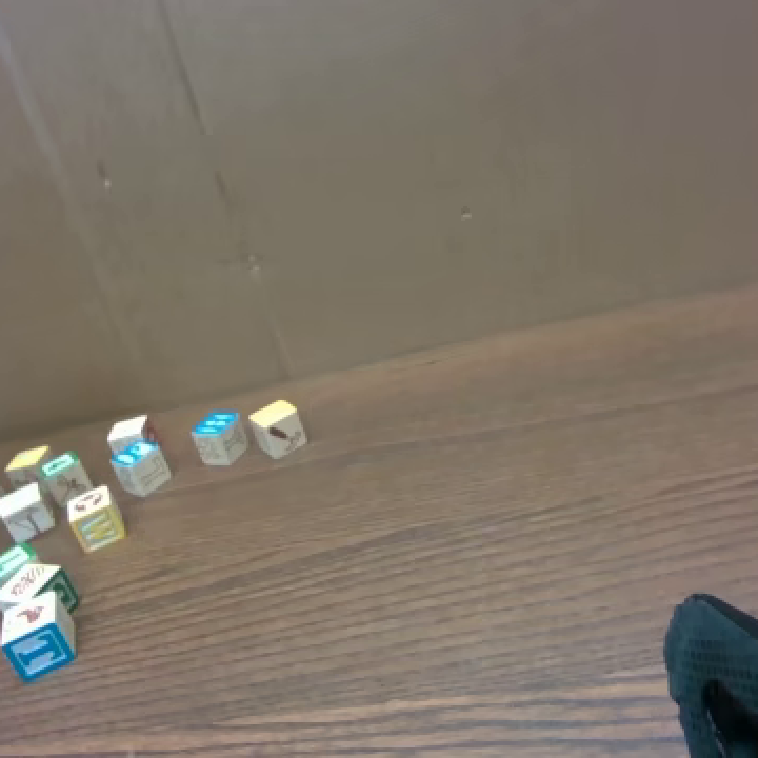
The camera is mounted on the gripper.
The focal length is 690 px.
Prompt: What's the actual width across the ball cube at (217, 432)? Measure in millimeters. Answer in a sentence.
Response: The real width of the ball cube at (217, 432) is roughly 39 millimeters.

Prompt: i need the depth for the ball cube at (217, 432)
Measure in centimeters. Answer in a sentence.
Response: Seen from the camera, the ball cube at (217, 432) lies at a depth of 52.7 centimeters.

